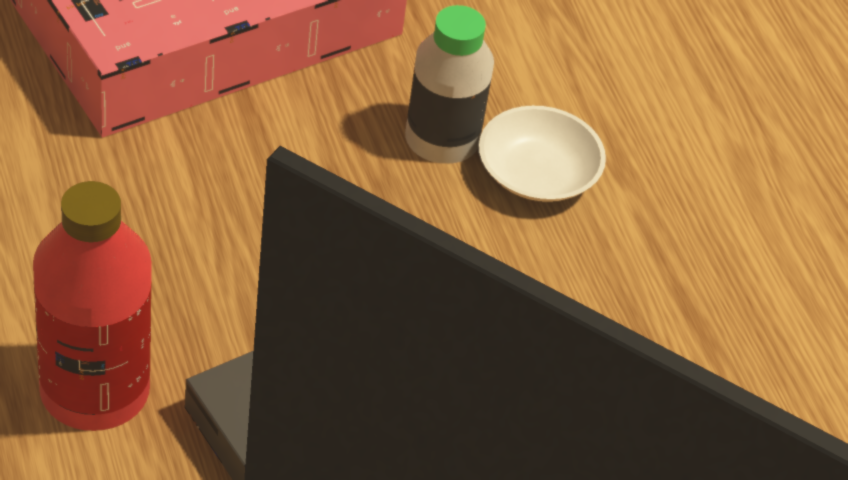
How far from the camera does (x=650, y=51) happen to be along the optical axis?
4.659 ft

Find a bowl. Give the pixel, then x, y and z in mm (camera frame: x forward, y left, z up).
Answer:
[542, 153], at (1343, -74, 54)

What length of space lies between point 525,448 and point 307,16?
63.9 cm

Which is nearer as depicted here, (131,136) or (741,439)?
(741,439)

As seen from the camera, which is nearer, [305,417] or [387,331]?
[387,331]

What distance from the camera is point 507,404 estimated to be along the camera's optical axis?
0.74m

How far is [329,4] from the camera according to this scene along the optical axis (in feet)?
4.41

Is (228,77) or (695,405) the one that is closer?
(695,405)

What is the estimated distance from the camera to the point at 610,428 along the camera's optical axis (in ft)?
2.34

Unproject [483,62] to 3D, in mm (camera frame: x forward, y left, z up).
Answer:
(1286, -36, 107)

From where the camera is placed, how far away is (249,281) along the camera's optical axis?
49.42 inches

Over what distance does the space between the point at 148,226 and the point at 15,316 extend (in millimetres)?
102

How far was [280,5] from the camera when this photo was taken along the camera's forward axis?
4.368ft

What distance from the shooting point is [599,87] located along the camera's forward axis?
1.39 metres

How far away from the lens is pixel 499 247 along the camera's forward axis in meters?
1.29

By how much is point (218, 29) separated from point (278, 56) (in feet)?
0.18

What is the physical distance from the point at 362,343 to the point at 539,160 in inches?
23.32

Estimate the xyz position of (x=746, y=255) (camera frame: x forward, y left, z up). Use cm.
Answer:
(130.9, -19.7, -0.9)
